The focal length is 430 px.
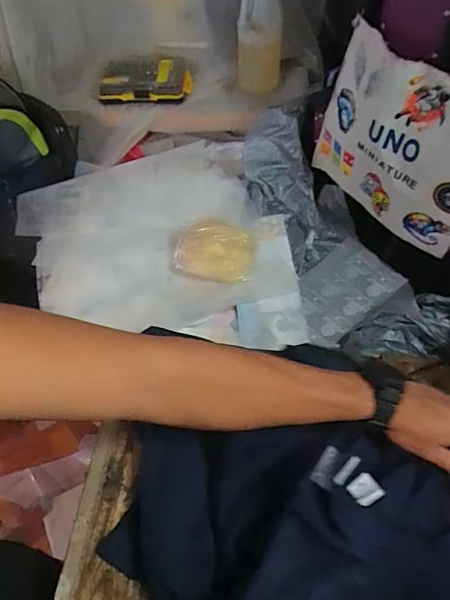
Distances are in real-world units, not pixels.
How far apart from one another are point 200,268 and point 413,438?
49.0 cm

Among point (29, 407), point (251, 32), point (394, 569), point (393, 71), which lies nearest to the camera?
point (29, 407)

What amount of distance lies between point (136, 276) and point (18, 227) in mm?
315

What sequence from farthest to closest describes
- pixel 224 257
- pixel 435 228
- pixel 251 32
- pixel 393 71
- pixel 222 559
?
pixel 251 32, pixel 224 257, pixel 435 228, pixel 393 71, pixel 222 559

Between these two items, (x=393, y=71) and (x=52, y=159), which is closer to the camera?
(x=393, y=71)

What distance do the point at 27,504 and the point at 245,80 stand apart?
50.02 inches

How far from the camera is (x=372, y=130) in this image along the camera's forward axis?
62.8cm

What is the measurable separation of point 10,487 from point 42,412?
122.8 cm

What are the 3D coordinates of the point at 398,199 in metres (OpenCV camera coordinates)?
(0.272, -0.157, 0.676)

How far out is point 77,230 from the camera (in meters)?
0.93

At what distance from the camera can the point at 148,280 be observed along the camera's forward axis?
849 millimetres

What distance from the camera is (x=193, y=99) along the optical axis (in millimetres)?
962

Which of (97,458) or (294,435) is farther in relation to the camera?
(97,458)

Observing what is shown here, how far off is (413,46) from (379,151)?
0.14 m

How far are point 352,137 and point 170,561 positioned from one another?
653mm

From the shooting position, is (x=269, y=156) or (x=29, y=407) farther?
(x=269, y=156)

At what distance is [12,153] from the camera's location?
0.93 meters

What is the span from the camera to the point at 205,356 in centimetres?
34.3

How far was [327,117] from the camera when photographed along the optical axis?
718 mm

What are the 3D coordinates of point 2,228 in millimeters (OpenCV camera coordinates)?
(-548, -177, 1035)

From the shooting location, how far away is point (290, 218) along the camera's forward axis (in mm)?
878

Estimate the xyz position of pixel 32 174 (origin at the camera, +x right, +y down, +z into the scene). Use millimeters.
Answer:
(-437, -285, 955)

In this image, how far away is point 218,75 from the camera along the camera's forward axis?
924mm
